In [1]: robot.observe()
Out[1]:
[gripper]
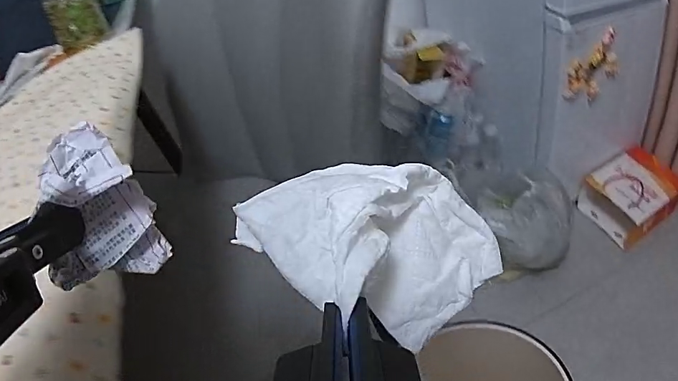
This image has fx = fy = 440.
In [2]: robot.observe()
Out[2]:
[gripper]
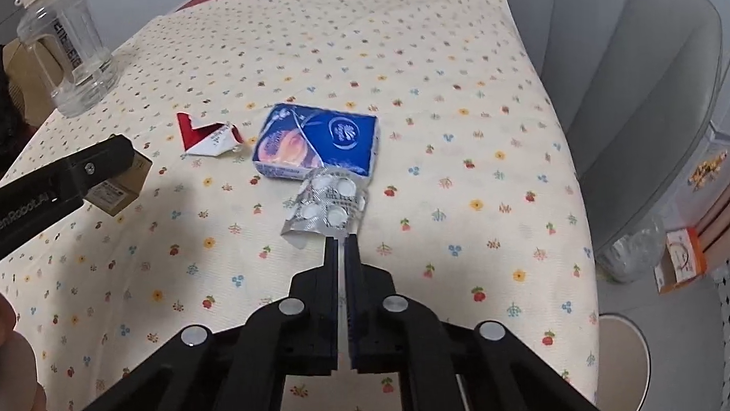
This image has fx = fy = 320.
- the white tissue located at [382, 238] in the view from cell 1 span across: 0.08 m
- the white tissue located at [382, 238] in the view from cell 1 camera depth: 0.14 m
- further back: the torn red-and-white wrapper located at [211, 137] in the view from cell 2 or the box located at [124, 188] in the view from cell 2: the torn red-and-white wrapper
